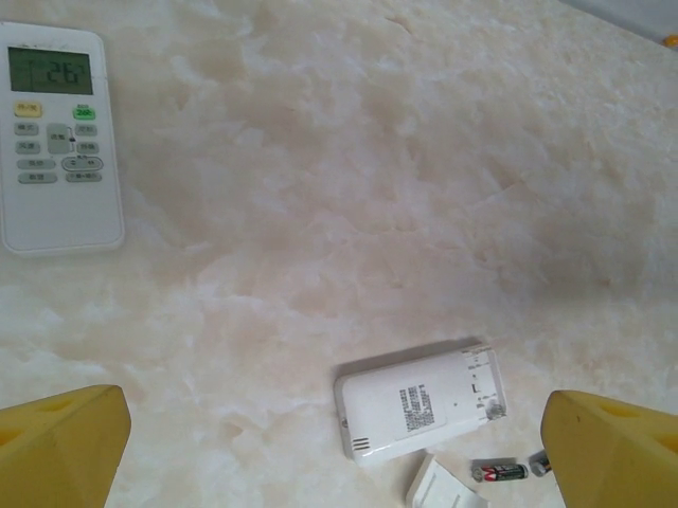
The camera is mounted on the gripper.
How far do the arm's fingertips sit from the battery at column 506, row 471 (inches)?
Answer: 10.1 in
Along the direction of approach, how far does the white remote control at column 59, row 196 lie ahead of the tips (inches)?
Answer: 5.4 in
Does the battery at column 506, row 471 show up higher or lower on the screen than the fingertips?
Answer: lower
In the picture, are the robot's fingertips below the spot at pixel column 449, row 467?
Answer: no
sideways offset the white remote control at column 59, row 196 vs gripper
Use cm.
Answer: left by 14.3 cm
